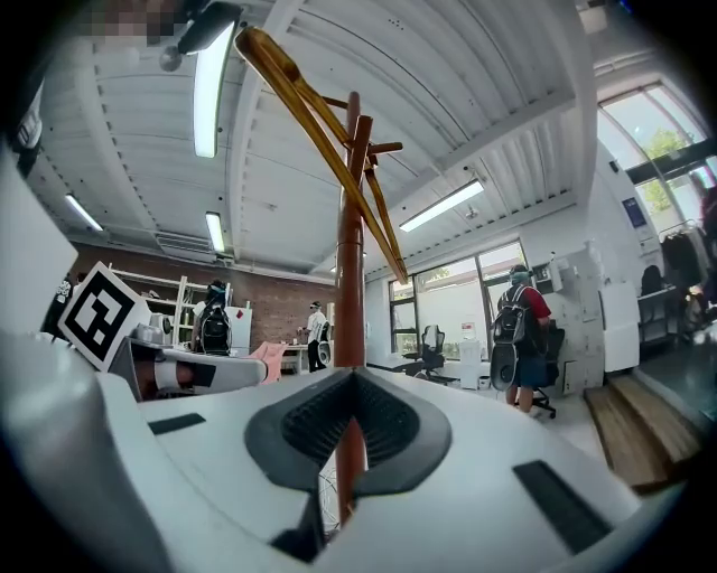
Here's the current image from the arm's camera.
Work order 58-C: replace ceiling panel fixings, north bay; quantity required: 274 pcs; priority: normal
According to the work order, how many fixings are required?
The work order calls for 274 pcs of fixings.

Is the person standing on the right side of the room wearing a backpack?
Yes, they are.

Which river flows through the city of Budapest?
The Danube

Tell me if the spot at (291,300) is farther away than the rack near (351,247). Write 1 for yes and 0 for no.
1

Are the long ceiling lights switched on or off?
Switched on

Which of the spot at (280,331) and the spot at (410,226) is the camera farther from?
the spot at (280,331)

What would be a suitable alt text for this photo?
A fisheye view of a brown pole with angled wooden arms rising in front of a gripper in a white-ceilinged workshop.

